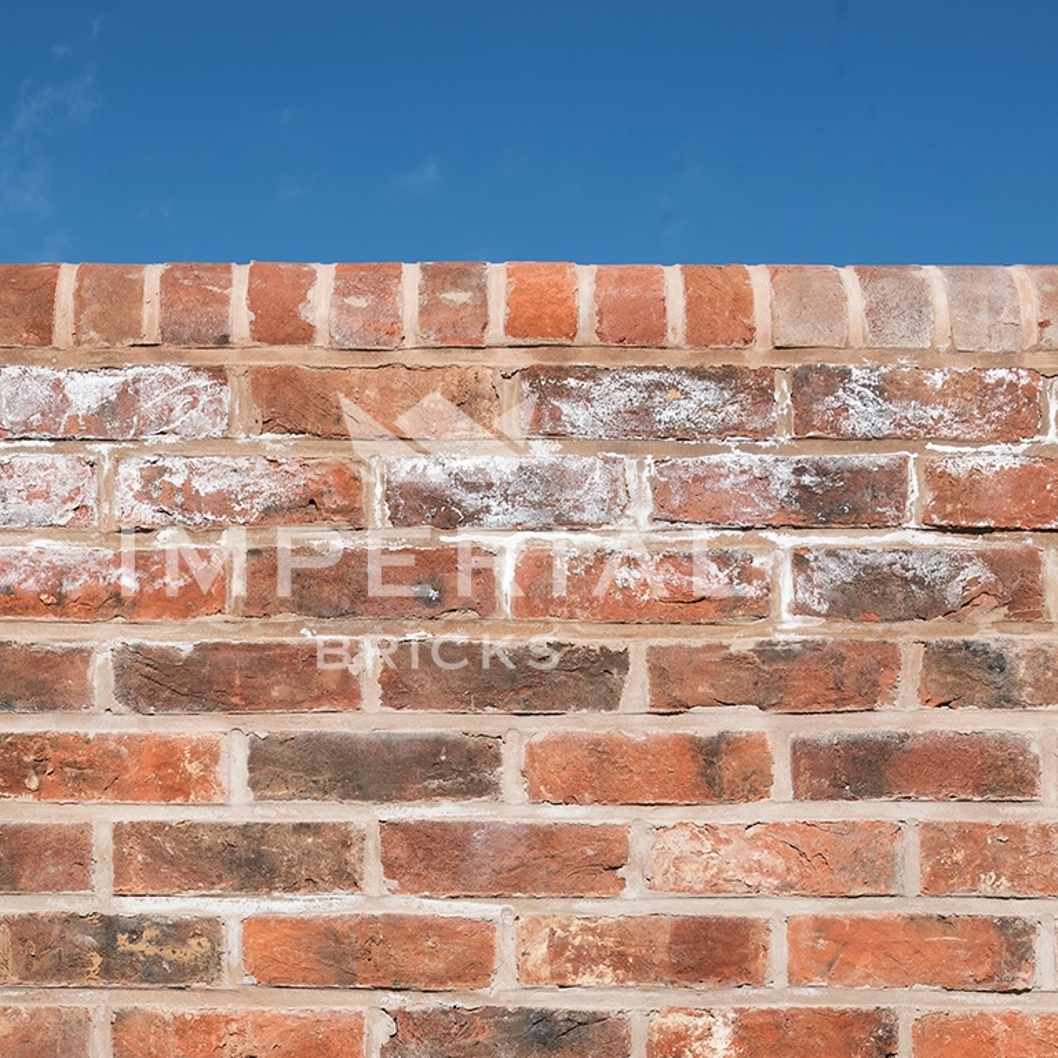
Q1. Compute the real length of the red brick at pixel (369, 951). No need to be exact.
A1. 0.21 m

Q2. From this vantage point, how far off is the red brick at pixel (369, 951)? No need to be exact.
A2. 1.11 m

